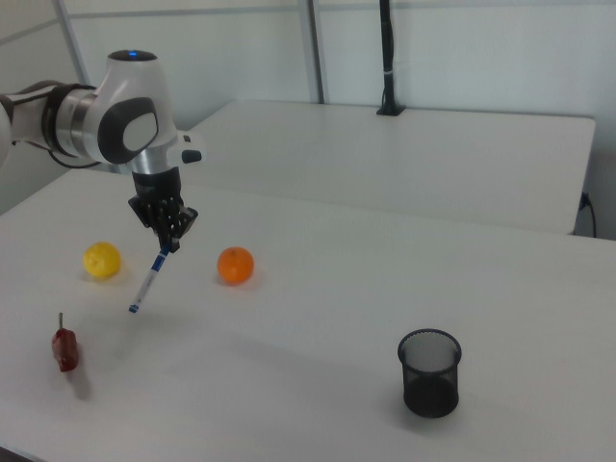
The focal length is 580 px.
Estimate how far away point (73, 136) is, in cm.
80.8
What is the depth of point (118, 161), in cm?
83.1
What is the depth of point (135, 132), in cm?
82.3
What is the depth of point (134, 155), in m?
0.842
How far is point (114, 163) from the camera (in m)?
0.830
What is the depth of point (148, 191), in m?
0.959
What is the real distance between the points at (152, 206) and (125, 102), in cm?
23.6
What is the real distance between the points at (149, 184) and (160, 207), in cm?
5.6
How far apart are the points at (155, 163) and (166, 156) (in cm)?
2.0
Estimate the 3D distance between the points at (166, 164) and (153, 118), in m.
0.098
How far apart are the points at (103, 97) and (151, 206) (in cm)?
24.3
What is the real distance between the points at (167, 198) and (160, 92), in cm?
18.9
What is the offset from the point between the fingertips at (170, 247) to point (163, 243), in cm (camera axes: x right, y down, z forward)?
-1.2, -0.9, -1.0
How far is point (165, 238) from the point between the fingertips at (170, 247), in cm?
2.2
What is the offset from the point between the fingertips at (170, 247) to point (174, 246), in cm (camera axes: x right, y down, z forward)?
1.1, -0.2, -1.8
